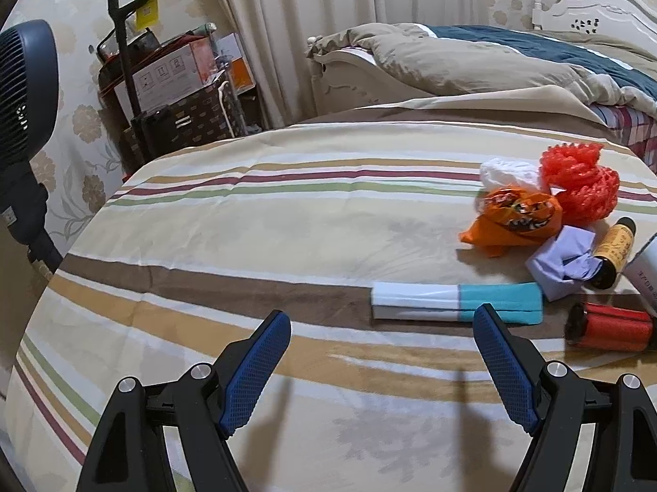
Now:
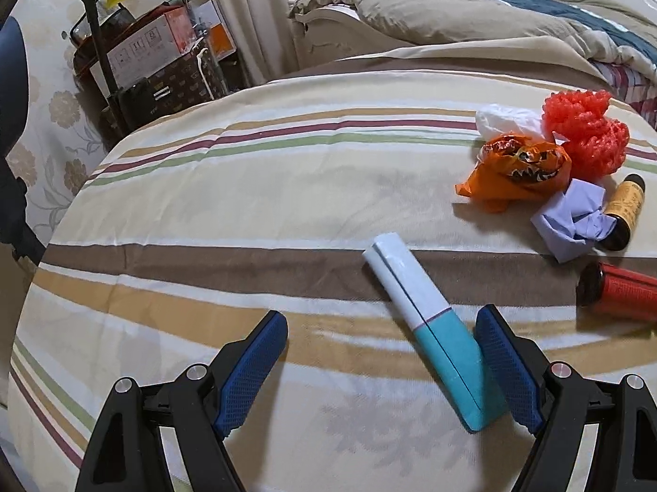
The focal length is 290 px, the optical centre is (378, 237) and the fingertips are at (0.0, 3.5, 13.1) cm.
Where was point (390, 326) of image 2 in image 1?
[397, 352]
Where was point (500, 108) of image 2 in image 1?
[501, 162]
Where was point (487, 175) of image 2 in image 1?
[487, 225]
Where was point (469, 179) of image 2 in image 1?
[471, 228]
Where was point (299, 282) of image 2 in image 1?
[318, 313]
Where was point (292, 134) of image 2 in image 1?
[314, 179]
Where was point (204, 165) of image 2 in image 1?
[230, 201]
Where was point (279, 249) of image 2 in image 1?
[301, 284]
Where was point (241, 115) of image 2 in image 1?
[265, 155]
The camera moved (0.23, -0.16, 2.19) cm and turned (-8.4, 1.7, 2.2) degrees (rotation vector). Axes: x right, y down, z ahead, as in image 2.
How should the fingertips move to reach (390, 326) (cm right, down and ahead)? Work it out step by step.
In image 1: (397, 352)
Lens distortion: too large to triangulate
Estimated depth ~ 12.0 cm
Right of the camera = (x - centre x) * depth / focal length = (390 - 378) * 12.0 / 290 = 0.5 cm
Down from the camera = (y - centre y) * depth / focal length = (326 - 237) * 12.0 / 290 = 3.7 cm
From the fingertips = (right, down, depth) - fingertips = (0.5, 3.7, 12.0) - (0.0, 3.5, 13.1) = (0.5, 0.2, -1.1) cm
If I closed now, would that point be between the fingertips? yes
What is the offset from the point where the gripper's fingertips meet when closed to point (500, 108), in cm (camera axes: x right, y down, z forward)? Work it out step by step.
In image 1: (501, 162)
Lens distortion: too large to triangulate
Estimated depth ~ 16.6 cm
Right of the camera ~ 8.1 cm
Down from the camera ~ -8.5 cm
From the fingertips = (right, down, depth) - fingertips = (8.1, -8.5, 16.6) - (0.0, 3.5, 13.1) = (8.1, -12.0, 3.5) cm
If I closed now, would that point be between the fingertips? no
